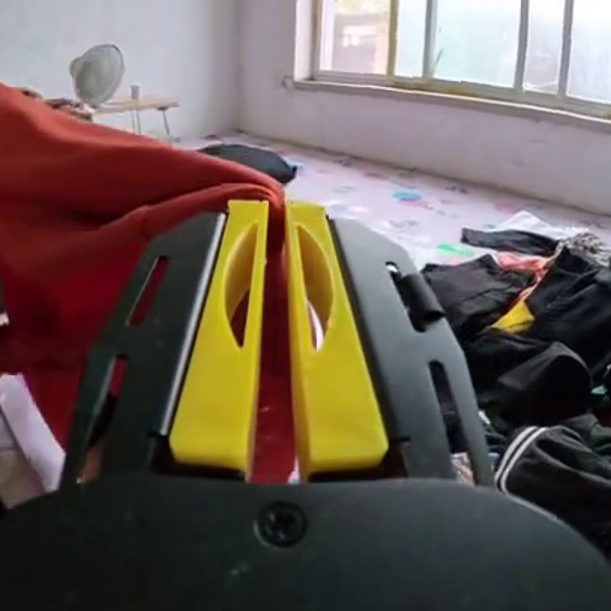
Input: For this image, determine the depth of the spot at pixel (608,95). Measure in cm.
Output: The spot at pixel (608,95) is at a depth of 188 cm.
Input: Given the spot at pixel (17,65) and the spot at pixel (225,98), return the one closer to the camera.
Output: The spot at pixel (17,65) and the spot at pixel (225,98) differ in depth, and the closer of them is the spot at pixel (17,65).
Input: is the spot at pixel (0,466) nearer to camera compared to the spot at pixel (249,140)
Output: Yes.
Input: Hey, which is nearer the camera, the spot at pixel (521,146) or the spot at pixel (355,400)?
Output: In the comparison between the spot at pixel (521,146) and the spot at pixel (355,400), the closer to the camera is the spot at pixel (355,400).
